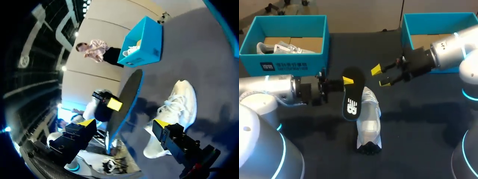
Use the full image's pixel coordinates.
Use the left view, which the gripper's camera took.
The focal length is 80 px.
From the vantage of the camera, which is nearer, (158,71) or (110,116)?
(110,116)

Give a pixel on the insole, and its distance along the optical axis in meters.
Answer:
(127, 101), 0.167 meters

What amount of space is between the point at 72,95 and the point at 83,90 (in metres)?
0.337

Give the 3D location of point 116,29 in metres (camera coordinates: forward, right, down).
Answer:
(1.482, -0.199, -1.528)

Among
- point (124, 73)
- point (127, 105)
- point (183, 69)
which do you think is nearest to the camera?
point (127, 105)

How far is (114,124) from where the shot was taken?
0.173m

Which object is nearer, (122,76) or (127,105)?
(127,105)

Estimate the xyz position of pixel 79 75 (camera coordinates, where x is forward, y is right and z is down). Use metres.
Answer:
(1.598, -1.068, -0.389)

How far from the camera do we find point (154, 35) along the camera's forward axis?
1.135 ft

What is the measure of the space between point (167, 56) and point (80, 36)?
1.944m

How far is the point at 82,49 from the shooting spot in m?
1.190

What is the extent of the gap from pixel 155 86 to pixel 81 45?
151.4 cm

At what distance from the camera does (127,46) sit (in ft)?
2.187

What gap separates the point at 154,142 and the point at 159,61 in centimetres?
39.8

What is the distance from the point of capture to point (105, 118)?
0.871 feet

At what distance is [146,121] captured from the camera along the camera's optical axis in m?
0.400

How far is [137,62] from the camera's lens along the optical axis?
529mm

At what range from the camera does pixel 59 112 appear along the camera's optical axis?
50.50 inches
